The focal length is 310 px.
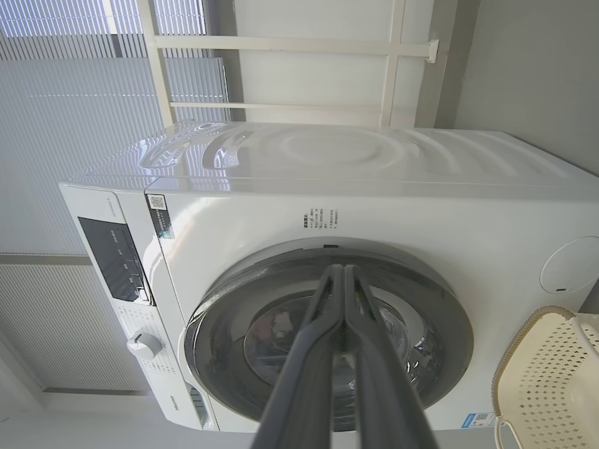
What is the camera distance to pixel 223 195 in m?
0.40

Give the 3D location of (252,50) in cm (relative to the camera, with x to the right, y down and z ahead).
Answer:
(-15.6, -59.1, 106.1)

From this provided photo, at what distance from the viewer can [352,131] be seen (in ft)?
2.13

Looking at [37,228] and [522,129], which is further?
[37,228]

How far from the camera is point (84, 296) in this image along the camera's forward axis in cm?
165.1

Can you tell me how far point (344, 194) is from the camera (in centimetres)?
38.5

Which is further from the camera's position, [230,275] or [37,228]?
[37,228]

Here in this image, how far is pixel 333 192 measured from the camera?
389mm

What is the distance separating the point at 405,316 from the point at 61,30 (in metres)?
1.40

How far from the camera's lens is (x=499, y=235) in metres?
0.39

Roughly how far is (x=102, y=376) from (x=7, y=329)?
565 mm

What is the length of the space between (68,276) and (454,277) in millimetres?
1790

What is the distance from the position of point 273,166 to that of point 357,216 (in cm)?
15.5

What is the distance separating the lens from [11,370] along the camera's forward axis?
6.101 ft

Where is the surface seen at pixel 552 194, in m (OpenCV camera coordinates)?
(0.336, -0.040, 0.368)

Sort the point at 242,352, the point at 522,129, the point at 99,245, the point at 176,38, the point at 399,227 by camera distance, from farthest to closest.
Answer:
the point at 176,38 > the point at 522,129 > the point at 242,352 > the point at 99,245 > the point at 399,227

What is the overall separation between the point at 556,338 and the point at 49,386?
8.792ft

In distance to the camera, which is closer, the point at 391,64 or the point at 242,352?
the point at 242,352

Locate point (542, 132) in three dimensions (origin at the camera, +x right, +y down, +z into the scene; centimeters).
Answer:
(49.8, -18.9, 56.9)

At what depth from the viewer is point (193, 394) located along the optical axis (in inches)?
24.11

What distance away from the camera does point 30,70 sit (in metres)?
1.15

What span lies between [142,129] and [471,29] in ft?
3.90

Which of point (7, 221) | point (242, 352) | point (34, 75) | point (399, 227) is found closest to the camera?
point (399, 227)
